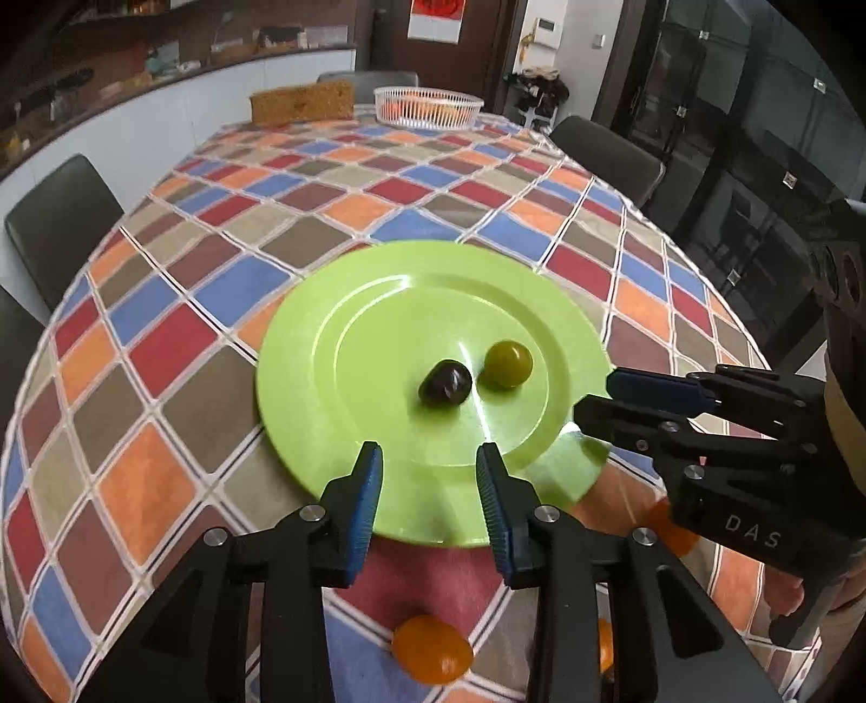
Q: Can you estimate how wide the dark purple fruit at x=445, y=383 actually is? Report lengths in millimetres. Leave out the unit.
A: 25
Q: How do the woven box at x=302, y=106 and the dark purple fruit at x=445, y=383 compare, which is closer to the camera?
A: dark purple fruit
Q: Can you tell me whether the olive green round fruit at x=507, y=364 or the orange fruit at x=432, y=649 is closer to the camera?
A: orange fruit
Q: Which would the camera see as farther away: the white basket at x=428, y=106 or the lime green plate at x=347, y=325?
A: white basket
